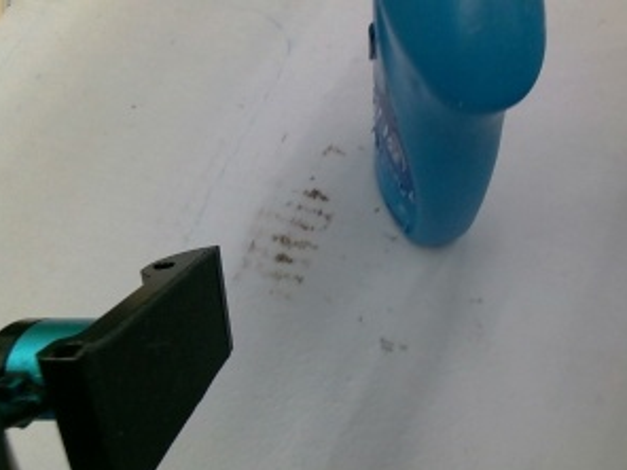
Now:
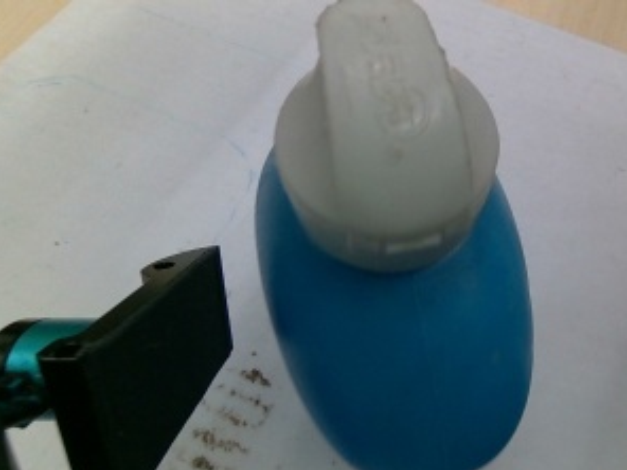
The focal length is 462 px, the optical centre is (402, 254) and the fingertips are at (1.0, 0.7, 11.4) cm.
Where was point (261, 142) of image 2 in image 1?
[297, 17]
